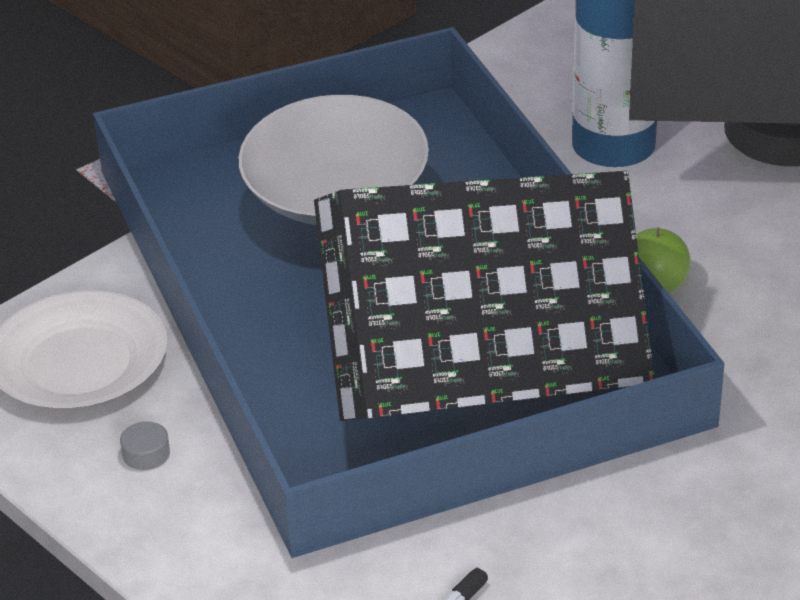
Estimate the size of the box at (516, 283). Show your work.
Real size ~ 28.7 cm
Edge pixels: (326, 307), (640, 269)
Size in pixels = sqrt((640 - 326)**2 + (307 - 269)**2) = 316 px
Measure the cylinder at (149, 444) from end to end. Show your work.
Real size ~ 4.1 cm
Edge pixels: (121, 449), (168, 441)
Size in pixels = sqrt((168 - 121)**2 + (449 - 441)**2) = 48 px
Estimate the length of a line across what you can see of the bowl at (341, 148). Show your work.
Real size ~ 17.8 cm
Edge pixels: (248, 186), (414, 119)
Size in pixels = sqrt((414 - 248)**2 + (186 - 119)**2) = 179 px
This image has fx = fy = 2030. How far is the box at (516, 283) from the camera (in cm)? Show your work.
Distance from the camera = focal length * real size / size in pixels = 2030 * 28.7 / 316 = 184.4 cm
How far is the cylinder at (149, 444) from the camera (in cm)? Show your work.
Distance from the camera = focal length * real size / size in pixels = 2030 * 4.1 / 48 = 173.4 cm
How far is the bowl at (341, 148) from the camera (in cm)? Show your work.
Distance from the camera = focal length * real size / size in pixels = 2030 * 17.8 / 179 = 201.9 cm
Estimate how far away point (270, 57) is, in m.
3.35
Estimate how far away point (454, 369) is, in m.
1.70
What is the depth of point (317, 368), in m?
1.86
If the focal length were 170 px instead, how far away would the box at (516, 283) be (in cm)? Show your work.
Distance from the camera = focal length * real size / size in pixels = 170 * 28.7 / 316 = 15.4 cm
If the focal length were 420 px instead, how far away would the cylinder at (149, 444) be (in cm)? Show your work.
Distance from the camera = focal length * real size / size in pixels = 420 * 4.1 / 48 = 35.9 cm
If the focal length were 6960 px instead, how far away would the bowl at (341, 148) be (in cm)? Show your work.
Distance from the camera = focal length * real size / size in pixels = 6960 * 17.8 / 179 = 692.1 cm
